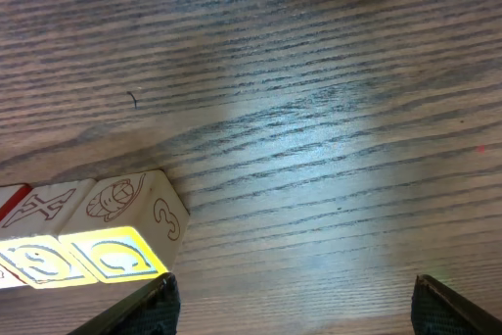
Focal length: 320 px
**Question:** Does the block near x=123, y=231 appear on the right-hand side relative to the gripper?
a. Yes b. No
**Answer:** b. No

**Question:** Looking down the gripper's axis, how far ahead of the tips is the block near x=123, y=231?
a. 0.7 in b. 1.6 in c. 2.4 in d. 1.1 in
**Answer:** a. 0.7 in

